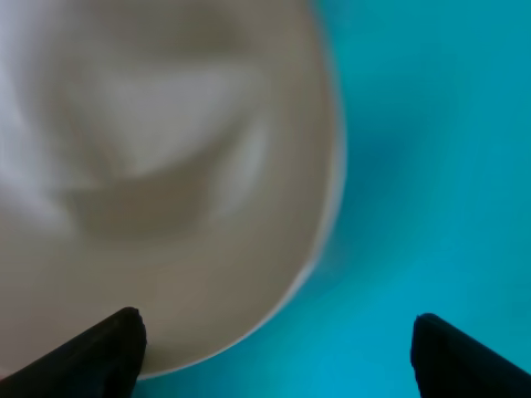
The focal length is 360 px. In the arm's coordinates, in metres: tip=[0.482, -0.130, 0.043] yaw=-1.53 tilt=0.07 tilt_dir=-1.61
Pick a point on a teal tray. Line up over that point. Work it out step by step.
Teal tray: pixel (478, 166)
Spot straight below the gripper: (271, 247)
Offset right in the picture ≈ 0.072 m
Offset up in the picture ≈ 0.028 m
Picture right, in the arm's axes = (cos(yaw), sin(yaw)) = (cos(-1.53), sin(-1.53)) = (0.041, -0.999)
Picture up, in the arm's axes = (-sin(yaw), cos(yaw)) = (0.999, 0.041)
Move = offset right * picture right + offset up * picture up = 0.072 * (0.041, -0.999) + 0.028 * (0.999, 0.041) = (0.031, -0.071) m
Goal = tip + move = (0.482, -0.130) + (0.031, -0.071) = (0.513, -0.201) m
Length of the move = sqrt(0.031^2 + (-0.071)^2) = 0.077 m
Lined up before moving (within 0.02 m)? 0.077 >= 0.02, so no
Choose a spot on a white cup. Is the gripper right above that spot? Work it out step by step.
White cup: pixel (124, 166)
Spot straight below the gripper: (271, 247)
Offset right in the picture ≈ -0.047 m
Offset up in the picture ≈ 0.030 m
Picture right, in the arm's axes = (cos(yaw), sin(yaw)) = (cos(-1.53), sin(-1.53)) = (0.041, -0.999)
Picture up, in the arm's axes = (-sin(yaw), cos(yaw)) = (0.999, 0.041)
Move = offset right * picture right + offset up * picture up = -0.047 * (0.041, -0.999) + 0.030 * (0.999, 0.041) = (0.028, 0.048) m
Goal = tip + move = (0.482, -0.130) + (0.028, 0.048) = (0.510, -0.082) m
Length of the move = sqrt(0.028^2 + 0.048^2) = 0.056 m
Lined up (within 0.02 m)? 0.056 >= 0.02, so no
